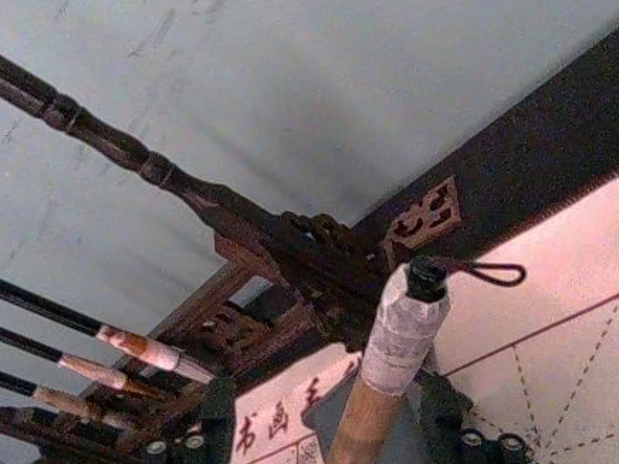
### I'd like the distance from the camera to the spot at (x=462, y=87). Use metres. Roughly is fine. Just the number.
0.32

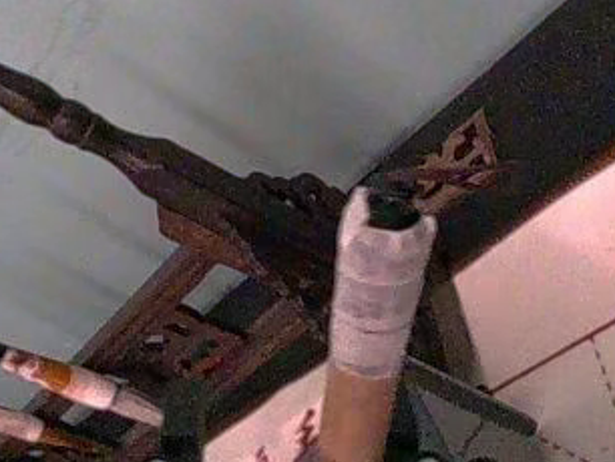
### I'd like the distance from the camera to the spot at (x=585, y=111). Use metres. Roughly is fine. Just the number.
0.30

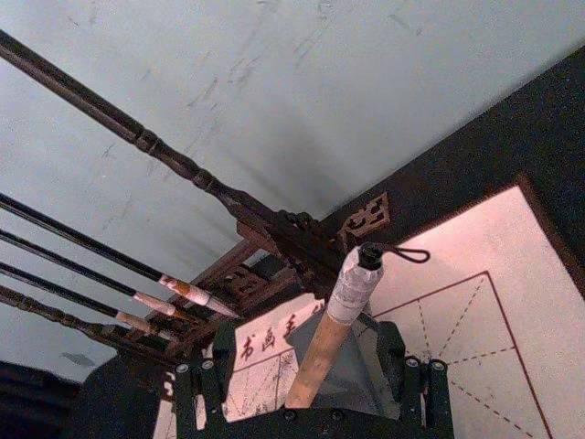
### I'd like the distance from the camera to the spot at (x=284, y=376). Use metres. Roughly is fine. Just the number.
0.32

